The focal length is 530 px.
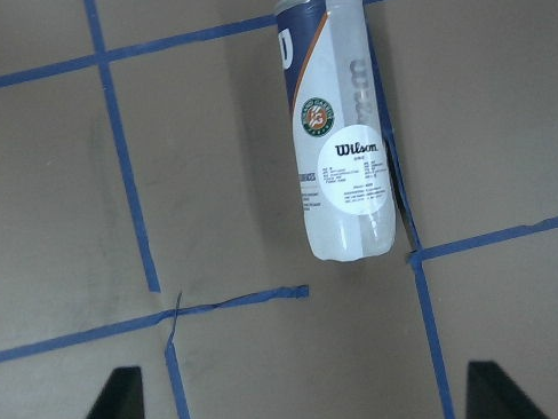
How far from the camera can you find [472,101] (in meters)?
0.490

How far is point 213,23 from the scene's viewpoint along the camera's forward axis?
46.9 cm

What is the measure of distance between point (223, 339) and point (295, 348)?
0.067 m

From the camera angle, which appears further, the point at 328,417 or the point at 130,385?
the point at 328,417

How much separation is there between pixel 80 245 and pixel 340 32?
0.290 metres

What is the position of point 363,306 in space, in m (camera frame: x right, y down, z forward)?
(0.077, 0.089, 0.497)

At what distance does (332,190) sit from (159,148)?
16.4cm

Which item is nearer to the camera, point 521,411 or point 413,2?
point 521,411

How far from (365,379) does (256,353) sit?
104mm

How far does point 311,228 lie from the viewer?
435 mm

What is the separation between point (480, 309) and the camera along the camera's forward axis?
0.505 metres

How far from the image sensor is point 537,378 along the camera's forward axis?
0.513 metres

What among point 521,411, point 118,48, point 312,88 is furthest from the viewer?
point 118,48

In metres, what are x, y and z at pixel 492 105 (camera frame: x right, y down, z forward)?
(0.196, -0.096, 0.492)

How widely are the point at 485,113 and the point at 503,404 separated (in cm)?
41.3

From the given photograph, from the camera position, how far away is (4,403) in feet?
1.571

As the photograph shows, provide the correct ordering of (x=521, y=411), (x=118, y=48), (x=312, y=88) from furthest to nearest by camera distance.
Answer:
(x=118, y=48)
(x=312, y=88)
(x=521, y=411)

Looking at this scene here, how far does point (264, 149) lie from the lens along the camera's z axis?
481mm

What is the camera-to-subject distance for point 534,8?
0.488 metres

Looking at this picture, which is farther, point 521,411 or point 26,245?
point 26,245

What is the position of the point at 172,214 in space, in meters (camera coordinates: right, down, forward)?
(-0.097, 0.005, 0.478)

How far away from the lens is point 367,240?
42.2cm

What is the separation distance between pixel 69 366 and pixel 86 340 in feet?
0.093
